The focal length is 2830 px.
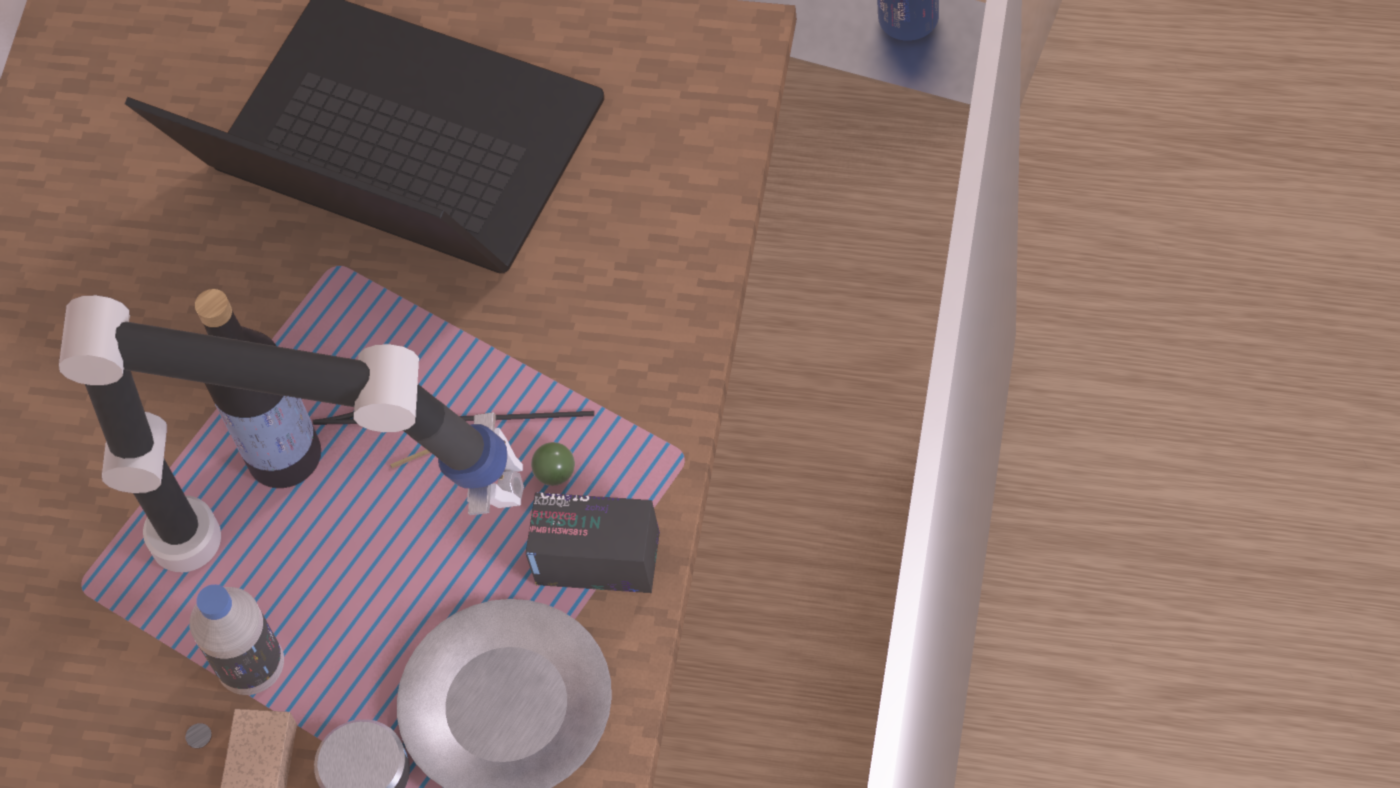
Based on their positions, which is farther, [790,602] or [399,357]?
[790,602]

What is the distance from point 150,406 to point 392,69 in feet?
1.483

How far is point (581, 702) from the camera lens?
2.658m

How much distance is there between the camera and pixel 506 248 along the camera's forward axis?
290.0 cm

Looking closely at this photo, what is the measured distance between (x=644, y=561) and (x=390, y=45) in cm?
70.8

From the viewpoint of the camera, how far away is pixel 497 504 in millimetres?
2656

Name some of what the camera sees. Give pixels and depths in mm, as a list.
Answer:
- plate [504,697]: 2674 mm
- box [593,542]: 2664 mm

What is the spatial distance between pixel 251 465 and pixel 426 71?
49.9 centimetres

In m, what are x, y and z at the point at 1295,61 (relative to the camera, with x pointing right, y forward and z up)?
(0.789, 3.755, 0.441)

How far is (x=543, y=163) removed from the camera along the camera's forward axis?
2945 millimetres

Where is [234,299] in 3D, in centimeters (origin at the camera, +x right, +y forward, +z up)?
(-47.9, 291.4, 9.7)

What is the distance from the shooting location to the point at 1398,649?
3.352 m

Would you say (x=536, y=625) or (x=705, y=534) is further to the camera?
(x=705, y=534)

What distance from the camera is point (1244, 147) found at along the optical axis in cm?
369.9

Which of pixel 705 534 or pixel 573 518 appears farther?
pixel 705 534

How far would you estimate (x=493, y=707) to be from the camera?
8.759ft

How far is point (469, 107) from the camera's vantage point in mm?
2987

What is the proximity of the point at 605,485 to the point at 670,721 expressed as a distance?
2.263ft
